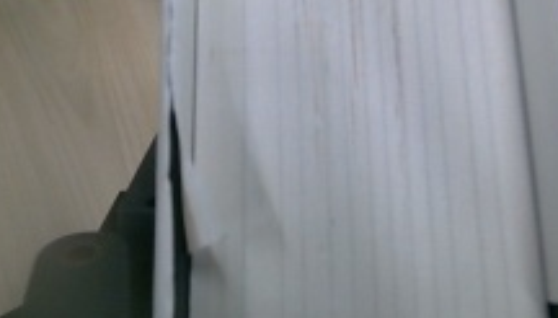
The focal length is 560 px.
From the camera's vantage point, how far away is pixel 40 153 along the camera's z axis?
0.270m

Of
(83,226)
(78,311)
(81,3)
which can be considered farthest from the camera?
(81,3)

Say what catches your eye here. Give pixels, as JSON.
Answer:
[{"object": "book", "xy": [368, 73]}]

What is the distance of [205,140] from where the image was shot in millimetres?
69

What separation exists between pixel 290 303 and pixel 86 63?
0.244m

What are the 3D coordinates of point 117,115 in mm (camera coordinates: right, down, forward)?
(-79, -22, 273)

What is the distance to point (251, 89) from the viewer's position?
69 mm

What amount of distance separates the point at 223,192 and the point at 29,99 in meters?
0.242

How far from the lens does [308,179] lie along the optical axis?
2.66 inches

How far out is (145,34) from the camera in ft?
0.923

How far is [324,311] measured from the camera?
0.214ft

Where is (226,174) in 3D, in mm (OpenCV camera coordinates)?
(-6, 2, 68)

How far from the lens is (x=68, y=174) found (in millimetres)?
267

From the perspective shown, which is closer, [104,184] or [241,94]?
[241,94]

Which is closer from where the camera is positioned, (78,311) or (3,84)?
(78,311)

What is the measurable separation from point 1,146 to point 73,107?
4.0 cm

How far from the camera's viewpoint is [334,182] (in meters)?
0.067
